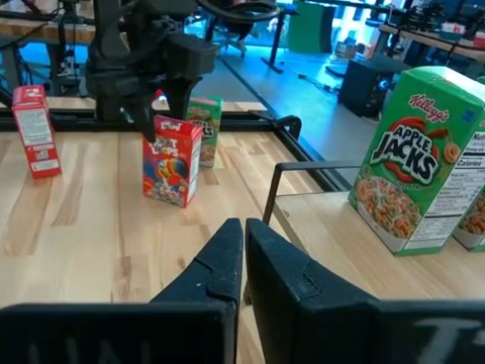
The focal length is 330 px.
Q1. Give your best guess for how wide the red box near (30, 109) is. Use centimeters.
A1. It measures about 4.2 centimetres.

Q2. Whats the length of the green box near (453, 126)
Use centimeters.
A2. Probably 12.9 centimetres.

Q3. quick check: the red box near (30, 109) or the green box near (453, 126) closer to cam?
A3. The green box is closest.

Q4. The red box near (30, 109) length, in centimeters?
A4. Best guess, 13.5 centimetres.

